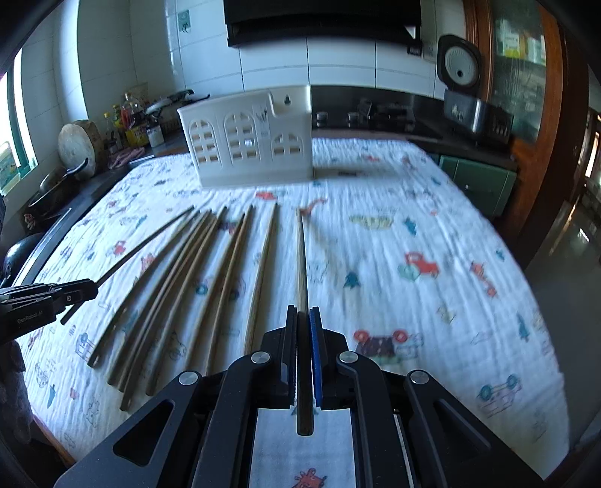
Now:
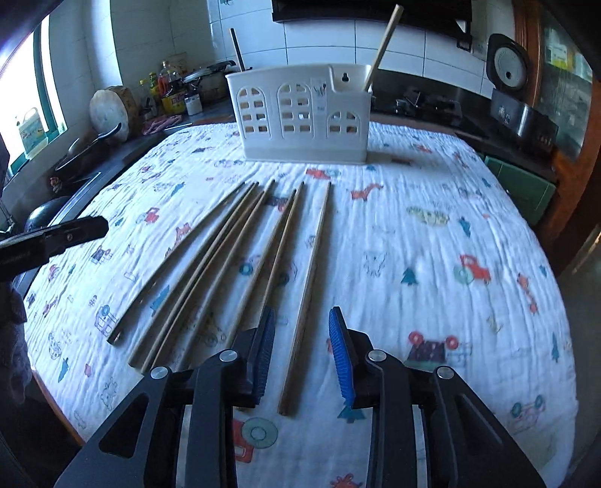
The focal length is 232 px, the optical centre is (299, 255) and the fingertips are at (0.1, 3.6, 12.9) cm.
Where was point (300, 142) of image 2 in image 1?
[248, 167]
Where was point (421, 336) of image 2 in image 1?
[366, 334]
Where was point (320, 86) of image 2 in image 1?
[262, 112]
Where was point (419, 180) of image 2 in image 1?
[364, 189]
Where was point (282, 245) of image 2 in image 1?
[232, 265]
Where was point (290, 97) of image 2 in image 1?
[236, 125]
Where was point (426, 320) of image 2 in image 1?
[371, 318]
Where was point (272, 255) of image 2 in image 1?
[224, 274]
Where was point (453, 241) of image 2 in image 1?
[397, 241]
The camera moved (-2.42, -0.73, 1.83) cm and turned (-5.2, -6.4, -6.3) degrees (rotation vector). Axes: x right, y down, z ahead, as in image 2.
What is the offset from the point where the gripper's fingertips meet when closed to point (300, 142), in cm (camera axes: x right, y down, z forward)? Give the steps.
In image 1: (248, 167)
Lens distortion: too large to triangulate
Estimated depth: about 29.2 cm
Right of the camera: about 0.1 cm
Down from the camera: about -15.6 cm
From the fingertips = (right, down, depth) - fingertips = (0.1, -15.6, 29.2) - (0.1, 3.6, 12.9) = (0.0, -19.2, 16.3) cm
Would closing now pinch that exact spot? no
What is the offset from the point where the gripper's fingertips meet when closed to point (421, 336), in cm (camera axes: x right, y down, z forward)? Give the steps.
In image 1: (366, 334)
Lens distortion: too large to triangulate
Estimated depth: about 14.1 cm
Right of the camera: about 8.6 cm
Down from the camera: about 5.7 cm
From the fingertips = (right, down, depth) - fingertips = (8.6, 5.7, 14.1) - (0.1, 3.6, 12.9) = (8.5, 2.1, 1.2) cm
Would closing now pinch that exact spot? no
